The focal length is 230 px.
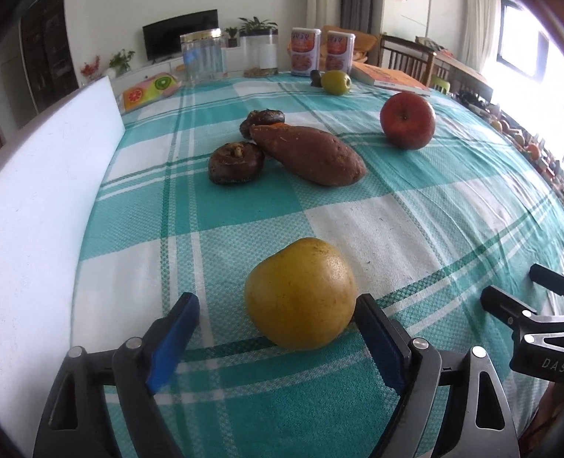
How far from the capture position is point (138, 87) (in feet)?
1.04

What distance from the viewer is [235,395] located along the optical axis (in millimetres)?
85

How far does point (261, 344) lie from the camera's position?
0.337 ft

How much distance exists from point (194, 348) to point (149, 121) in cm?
32.9

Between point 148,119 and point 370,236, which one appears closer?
point 370,236

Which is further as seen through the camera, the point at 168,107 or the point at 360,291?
the point at 168,107

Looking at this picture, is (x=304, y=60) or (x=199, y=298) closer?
(x=199, y=298)

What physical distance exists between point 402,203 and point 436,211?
0.04 meters

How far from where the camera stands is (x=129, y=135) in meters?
0.25

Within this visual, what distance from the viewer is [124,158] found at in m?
0.21

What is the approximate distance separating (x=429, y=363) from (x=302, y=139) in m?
0.16

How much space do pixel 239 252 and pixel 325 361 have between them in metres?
0.08

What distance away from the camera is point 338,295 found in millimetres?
84

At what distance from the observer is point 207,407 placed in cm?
8.0

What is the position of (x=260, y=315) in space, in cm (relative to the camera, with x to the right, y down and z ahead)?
(-0.8, 3.4, 8.5)

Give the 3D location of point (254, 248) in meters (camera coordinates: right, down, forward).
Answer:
(-0.017, 0.012, 0.139)

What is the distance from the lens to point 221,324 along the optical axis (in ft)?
0.36
